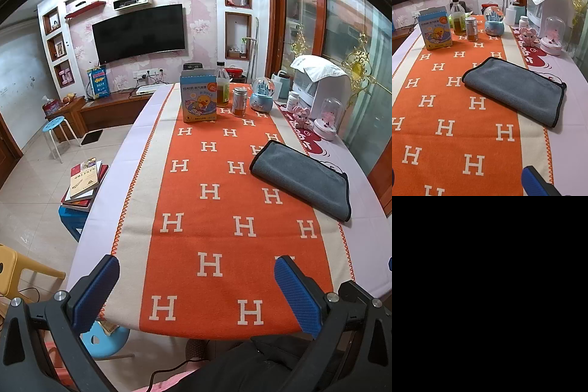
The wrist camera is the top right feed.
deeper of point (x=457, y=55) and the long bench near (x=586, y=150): point (x=457, y=55)
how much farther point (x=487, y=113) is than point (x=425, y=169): 114 millimeters
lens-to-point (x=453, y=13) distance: 659 millimeters
